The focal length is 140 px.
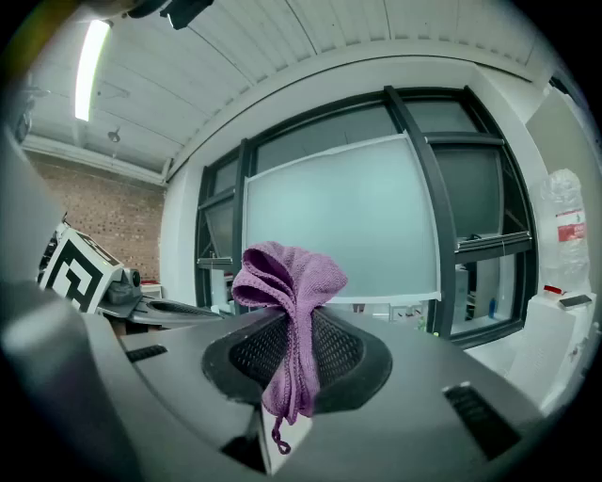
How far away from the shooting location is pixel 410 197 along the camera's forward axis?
825 mm

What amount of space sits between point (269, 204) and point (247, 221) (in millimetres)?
314

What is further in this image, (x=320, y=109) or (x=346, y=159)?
(x=320, y=109)

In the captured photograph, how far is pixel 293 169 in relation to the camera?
1.248 metres

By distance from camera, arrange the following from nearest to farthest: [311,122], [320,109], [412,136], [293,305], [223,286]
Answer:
1. [293,305]
2. [412,136]
3. [320,109]
4. [311,122]
5. [223,286]

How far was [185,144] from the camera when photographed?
154.5 cm

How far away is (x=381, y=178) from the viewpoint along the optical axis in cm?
91.9

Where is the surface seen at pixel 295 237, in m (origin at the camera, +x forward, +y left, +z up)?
(1.175, 0.042, 0.010)

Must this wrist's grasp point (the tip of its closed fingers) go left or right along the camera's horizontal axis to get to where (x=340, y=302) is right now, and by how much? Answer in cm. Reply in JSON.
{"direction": "right", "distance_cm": 29.5}

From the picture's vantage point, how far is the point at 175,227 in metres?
1.566

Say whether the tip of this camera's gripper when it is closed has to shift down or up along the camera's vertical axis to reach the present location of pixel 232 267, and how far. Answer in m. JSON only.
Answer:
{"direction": "down", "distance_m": 0.229}

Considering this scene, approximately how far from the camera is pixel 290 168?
49.82 inches

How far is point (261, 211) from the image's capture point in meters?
1.366

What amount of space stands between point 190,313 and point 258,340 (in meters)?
0.154

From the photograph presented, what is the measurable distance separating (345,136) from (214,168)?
6.309 feet

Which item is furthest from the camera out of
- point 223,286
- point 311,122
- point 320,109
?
point 223,286

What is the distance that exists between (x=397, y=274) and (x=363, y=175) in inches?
29.68

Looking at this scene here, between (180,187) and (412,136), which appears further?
(180,187)

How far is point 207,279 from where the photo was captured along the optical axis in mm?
1734

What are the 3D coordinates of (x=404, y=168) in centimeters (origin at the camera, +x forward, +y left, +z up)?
(84.5, -76.7, 52.2)

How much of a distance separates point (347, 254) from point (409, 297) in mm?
527

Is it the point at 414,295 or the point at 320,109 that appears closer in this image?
the point at 414,295

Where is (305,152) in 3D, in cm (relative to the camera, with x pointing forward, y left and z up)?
(127.7, -4.4, 84.8)

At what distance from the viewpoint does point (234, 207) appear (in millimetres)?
1383

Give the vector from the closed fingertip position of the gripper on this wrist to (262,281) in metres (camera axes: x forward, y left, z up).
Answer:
(-0.008, 0.021, 0.022)

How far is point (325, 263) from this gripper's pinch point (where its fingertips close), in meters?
0.043

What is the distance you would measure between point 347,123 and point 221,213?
1.753m
